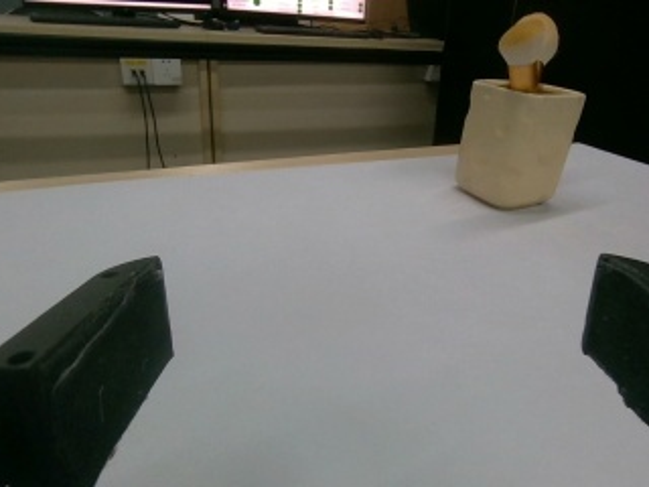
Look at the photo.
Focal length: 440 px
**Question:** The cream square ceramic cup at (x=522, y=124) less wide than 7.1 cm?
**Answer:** no

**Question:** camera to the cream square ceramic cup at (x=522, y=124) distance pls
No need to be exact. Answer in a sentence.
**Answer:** From the lens, the cream square ceramic cup at (x=522, y=124) is about 0.38 m away.

